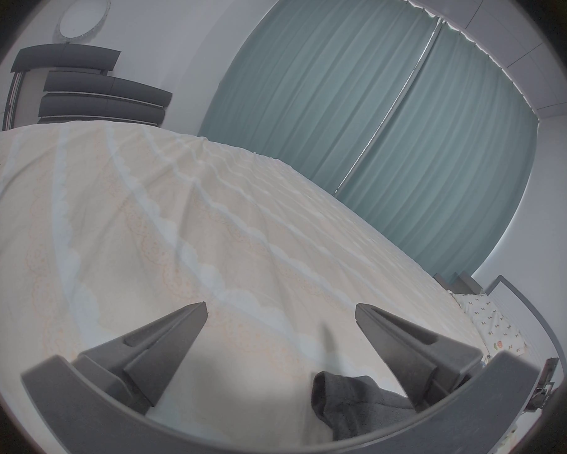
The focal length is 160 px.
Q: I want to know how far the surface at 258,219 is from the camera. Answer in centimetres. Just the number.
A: 20
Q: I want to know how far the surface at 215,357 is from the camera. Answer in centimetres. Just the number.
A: 6
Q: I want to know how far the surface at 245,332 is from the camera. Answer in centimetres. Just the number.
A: 8
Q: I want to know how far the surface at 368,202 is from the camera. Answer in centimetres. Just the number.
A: 123
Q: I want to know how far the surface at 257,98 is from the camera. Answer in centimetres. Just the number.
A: 133
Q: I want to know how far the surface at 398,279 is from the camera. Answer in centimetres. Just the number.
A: 34
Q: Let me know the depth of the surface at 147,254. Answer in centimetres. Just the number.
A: 8
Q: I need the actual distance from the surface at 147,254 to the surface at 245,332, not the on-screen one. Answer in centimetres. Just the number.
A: 8
